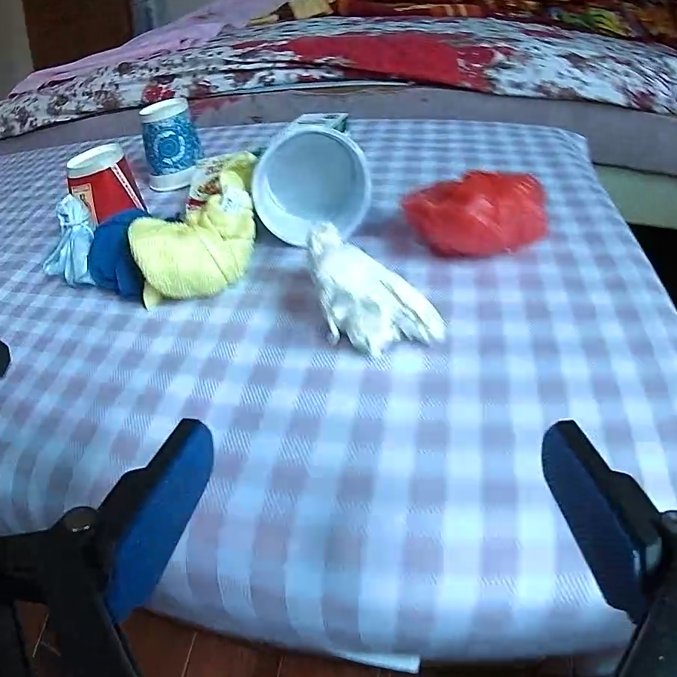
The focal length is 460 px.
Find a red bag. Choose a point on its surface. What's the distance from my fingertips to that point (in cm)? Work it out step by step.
Where the fingertips would meet: pixel (379, 427), depth ≈ 12.9 cm
Red bag: pixel (480, 215), depth ≈ 26.5 cm
Forward = object depth − fingertip depth = 26.5 − 12.9 = 13.6 cm
Right of the fingertips ≈ 6.2 cm
Down from the fingertips ≈ -8.8 cm
Total distance = √(forward² + right² + down²) = √(13.6² + 6.2² + (-8.8)²) = 17.3 cm
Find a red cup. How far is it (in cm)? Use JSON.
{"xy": [100, 175], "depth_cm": 30.6}
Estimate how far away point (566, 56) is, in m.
0.569
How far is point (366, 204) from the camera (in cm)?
31.5
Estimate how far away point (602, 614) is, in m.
0.137
